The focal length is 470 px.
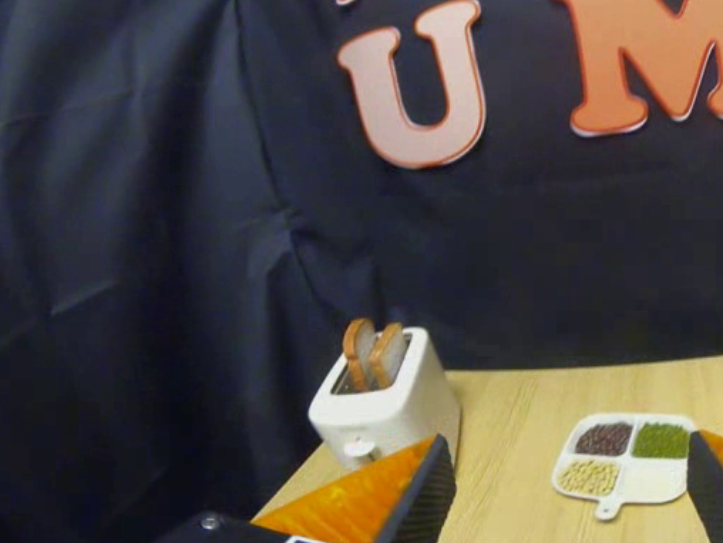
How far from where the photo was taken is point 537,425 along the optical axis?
57.6 centimetres

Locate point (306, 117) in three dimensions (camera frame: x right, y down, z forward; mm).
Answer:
(-139, -358, 949)

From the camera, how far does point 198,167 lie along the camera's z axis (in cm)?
97.6

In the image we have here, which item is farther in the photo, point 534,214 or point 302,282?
point 302,282

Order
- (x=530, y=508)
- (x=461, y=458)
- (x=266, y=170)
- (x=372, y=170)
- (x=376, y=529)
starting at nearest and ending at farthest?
(x=376, y=529), (x=530, y=508), (x=461, y=458), (x=372, y=170), (x=266, y=170)

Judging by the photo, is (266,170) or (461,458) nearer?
(461,458)

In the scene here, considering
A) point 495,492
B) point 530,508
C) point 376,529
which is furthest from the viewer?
point 495,492

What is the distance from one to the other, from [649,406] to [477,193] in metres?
0.485

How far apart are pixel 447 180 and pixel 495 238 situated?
0.480 ft

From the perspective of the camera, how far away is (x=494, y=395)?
2.268 feet

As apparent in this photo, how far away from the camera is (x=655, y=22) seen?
464 millimetres

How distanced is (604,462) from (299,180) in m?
0.850

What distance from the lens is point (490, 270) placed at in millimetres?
830

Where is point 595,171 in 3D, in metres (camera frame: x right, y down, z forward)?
(0.345, -0.176, 0.624)

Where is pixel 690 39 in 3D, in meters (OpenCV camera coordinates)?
(0.411, -0.377, 0.443)

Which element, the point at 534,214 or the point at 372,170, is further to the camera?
the point at 372,170

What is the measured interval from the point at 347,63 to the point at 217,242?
496 millimetres

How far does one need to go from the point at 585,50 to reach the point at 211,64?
82.7 centimetres

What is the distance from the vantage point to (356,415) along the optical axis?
47.1 cm

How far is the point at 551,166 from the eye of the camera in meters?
0.666

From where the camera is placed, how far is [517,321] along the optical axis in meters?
0.845

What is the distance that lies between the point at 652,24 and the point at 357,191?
2.143ft

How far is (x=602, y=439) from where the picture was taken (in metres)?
0.477
